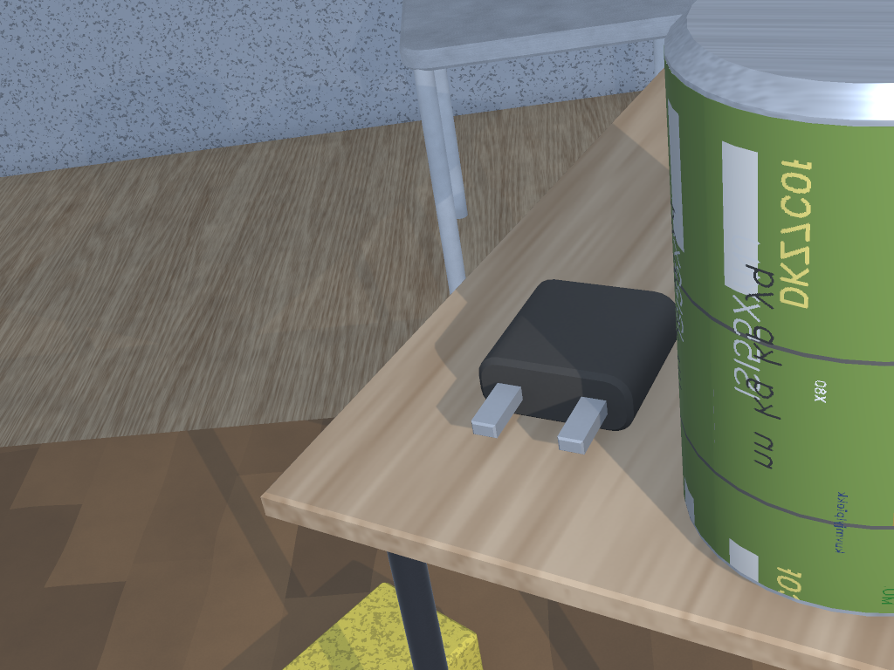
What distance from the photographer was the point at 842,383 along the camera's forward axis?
0.668ft

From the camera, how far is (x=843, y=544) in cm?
22.3

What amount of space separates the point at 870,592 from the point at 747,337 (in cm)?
5.7

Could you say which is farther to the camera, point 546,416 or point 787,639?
point 546,416

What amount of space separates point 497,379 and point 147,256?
2.050 m

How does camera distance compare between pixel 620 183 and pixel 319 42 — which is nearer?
pixel 620 183

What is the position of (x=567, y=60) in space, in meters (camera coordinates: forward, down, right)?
(2.548, -0.576, 0.252)

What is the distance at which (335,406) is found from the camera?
1778 mm

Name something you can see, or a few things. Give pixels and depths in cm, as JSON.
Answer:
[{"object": "plug", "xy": [577, 359], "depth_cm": 29.2}]

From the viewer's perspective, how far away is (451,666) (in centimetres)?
51.0

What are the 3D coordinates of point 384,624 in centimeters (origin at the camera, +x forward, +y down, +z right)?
(53.0, 12.6, -2.7)

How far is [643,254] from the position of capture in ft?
1.189

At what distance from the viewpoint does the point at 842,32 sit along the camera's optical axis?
0.642 feet

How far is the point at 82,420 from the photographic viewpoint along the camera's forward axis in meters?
1.842

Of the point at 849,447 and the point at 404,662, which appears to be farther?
the point at 404,662

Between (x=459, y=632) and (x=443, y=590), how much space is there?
6.9 centimetres

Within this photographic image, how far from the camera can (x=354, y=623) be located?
0.533 meters

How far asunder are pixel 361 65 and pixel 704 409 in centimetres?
240.1
